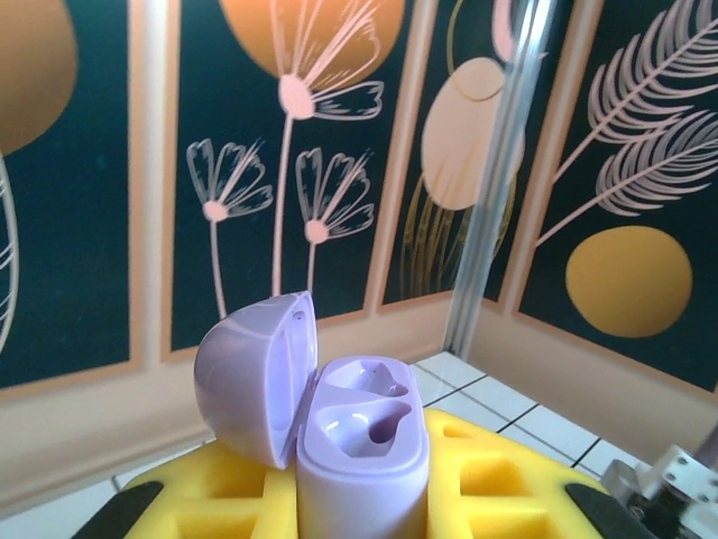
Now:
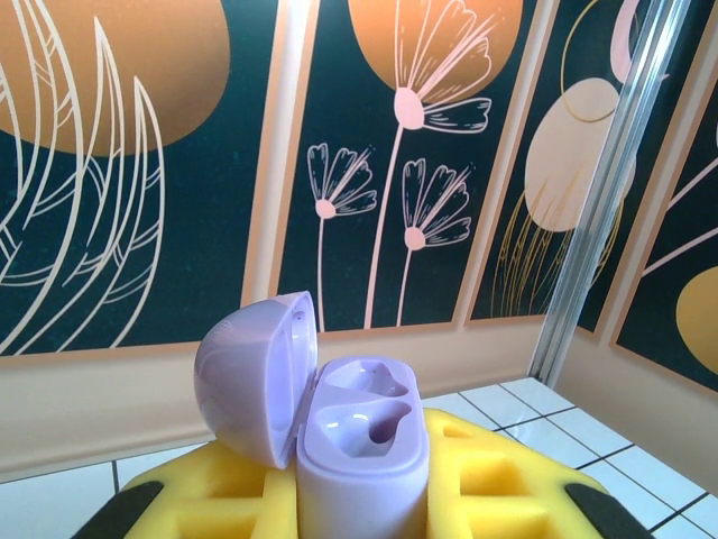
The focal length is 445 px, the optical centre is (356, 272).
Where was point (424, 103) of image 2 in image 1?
[312, 91]
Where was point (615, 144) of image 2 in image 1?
[504, 121]
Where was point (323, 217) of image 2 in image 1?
[214, 220]
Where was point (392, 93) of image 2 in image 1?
[275, 82]
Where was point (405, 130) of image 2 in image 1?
[294, 121]
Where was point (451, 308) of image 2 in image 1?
[361, 296]
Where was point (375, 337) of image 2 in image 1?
hidden
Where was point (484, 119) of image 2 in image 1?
[376, 104]
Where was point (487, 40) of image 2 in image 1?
[372, 22]
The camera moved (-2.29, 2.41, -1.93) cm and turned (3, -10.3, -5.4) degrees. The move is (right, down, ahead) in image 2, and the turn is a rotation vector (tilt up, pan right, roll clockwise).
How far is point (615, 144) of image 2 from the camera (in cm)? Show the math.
Match in image 1: (504, 121)
Lens distortion: small
Without the rotation = (504, 121) rotated by (-3, 10.3, 5.4) degrees = (610, 155)
Parallax in y = 155 − 144 = 11 px
Pixels from centre = 155 − 272 = -117 px
Depth = (focal length × move down − pixels from centre × move ahead) ÷ parallax = (445 × 2.41 − (-117) × (-1.93)) ÷ 11 = (1072.45 − 225.81) ÷ 11 = 846.64 ÷ 11 = 77.0 cm
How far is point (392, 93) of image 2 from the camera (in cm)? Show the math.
Match in image 1: (275, 82)
Lens distortion: small
Without the rotation = (275, 82) rotated by (-3, 10.3, 5.4) degrees = (373, 108)
Parallax in x = 373 − 392 = -19 px
Pixels from centre = 373 − 356 = 17 px
Depth = (focal length × move right − pixels from centre × move ahead) ÷ parallax = (445 × (-2.29) − 17 × (-1.93)) ÷ (-19) = (-1019.05 − (-32.81)) ÷ (-19) = -986.24 ÷ (-19) = 51.9 cm
